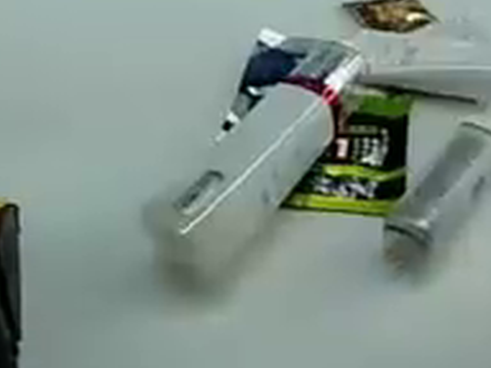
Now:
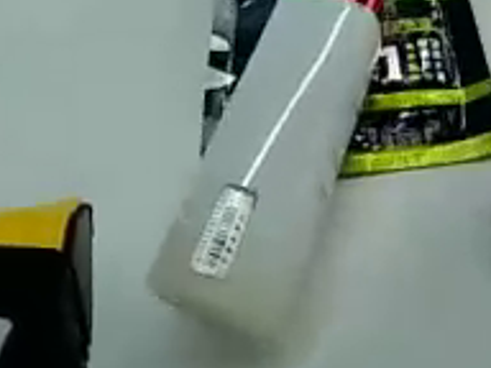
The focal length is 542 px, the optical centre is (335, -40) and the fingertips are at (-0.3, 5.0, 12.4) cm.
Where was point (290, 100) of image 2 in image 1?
[266, 148]
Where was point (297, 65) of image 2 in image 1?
[275, 127]
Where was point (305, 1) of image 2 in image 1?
[290, 91]
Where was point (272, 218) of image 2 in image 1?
[233, 202]
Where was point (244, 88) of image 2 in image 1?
[235, 131]
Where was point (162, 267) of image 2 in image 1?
[154, 203]
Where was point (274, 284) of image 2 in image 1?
[222, 240]
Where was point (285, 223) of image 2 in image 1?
[240, 208]
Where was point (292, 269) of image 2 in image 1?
[238, 241]
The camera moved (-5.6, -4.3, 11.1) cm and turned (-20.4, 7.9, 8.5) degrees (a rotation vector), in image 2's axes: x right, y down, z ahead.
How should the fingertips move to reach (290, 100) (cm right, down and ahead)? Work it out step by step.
Same point in image 1: (266, 148)
Lens distortion: small
Corrected for the turn = (266, 148) rotated by (20.4, -7.9, -8.5) degrees = (208, -36)
Parallax in y = -36 − 100 = -136 px
Pixels from centre = -36 − (-40) = 4 px
Depth = (focal length × move down − pixels from centre × move ahead) ÷ parallax = (542 × (-4.3) − 4 × 11.1) ÷ (-136) = (-2330.6 − 44.4) ÷ (-136) = -2375 ÷ (-136) = 17.5 cm
Right of the camera = (x − centre x) × depth ÷ focal length = (290 − 335) × 17.5 ÷ 542 = -1.5 cm
Down from the camera = (y − centre y) × depth ÷ focal length = (100 − (-40)) × 17.5 ÷ 542 = 4.5 cm
Offset = (right, down, depth) − fingertips = (-1.5, 4.5, 17.5) − (-0.3, 5.0, 12.4) = (-1.2, -0.5, 5.1) cm
Between the fingers? no
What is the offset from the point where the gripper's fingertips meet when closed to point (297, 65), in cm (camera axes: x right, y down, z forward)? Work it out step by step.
Same point in image 1: (275, 127)
Lens distortion: small
Corrected for the turn = (275, 127) rotated by (20.4, -7.9, -8.5) degrees = (213, -57)
Parallax in y = -57 − 65 = -122 px
Pixels from centre = -57 − (-40) = -17 px
Depth = (focal length × move down − pixels from centre × move ahead) ÷ parallax = (542 × (-4.3) − (-17) × 11.1) ÷ (-122) = (-2330.6 − (-188.7)) ÷ (-122) = -2141.9 ÷ (-122) = 17.6 cm
Right of the camera = (x − centre x) × depth ÷ focal length = (297 − 335) × 17.6 ÷ 542 = -1.2 cm
Down from the camera = (y − centre y) × depth ÷ focal length = (65 − (-40)) × 17.6 ÷ 542 = 3.4 cm
Offset = (right, down, depth) − fingertips = (-1.2, 3.4, 17.6) − (-0.3, 5.0, 12.4) = (-0.9, -1.6, 5.2) cm
Between the fingers? no
